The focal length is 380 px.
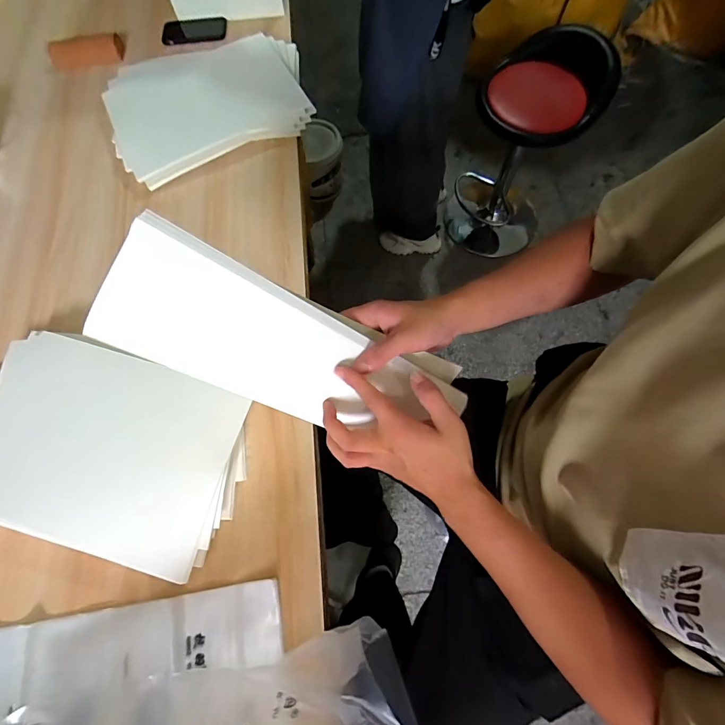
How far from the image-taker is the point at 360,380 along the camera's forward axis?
0.377 m

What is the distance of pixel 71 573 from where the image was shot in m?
0.531

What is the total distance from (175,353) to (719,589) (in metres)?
0.431

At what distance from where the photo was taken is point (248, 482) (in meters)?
0.556

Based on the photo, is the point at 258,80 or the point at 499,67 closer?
the point at 258,80

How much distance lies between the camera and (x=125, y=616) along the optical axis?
0.500 metres

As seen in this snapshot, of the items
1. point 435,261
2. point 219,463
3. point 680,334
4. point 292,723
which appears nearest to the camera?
point 680,334

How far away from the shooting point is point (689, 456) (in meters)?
0.269

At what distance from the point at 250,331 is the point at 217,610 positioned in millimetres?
393

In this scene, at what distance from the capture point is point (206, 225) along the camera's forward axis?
2.441 ft

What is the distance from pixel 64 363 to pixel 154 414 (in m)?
0.183

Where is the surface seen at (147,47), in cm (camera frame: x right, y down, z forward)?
(-54.6, -80.1, 97.2)

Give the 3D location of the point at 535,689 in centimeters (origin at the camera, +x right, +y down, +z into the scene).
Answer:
(20.8, 39.2, 45.9)

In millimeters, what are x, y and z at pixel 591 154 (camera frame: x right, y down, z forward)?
(1054, -958, 1759)

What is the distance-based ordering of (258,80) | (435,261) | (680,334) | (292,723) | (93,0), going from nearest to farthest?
(680,334), (292,723), (258,80), (93,0), (435,261)

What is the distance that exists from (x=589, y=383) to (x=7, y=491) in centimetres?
74.7

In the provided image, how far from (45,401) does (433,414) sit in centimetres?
59.5

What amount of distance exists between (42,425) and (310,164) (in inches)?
52.38

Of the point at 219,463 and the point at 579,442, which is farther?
the point at 219,463

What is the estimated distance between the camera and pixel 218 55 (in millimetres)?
812

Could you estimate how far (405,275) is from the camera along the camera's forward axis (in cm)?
160.9

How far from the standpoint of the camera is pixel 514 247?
1.573m

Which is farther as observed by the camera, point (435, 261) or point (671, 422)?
point (435, 261)
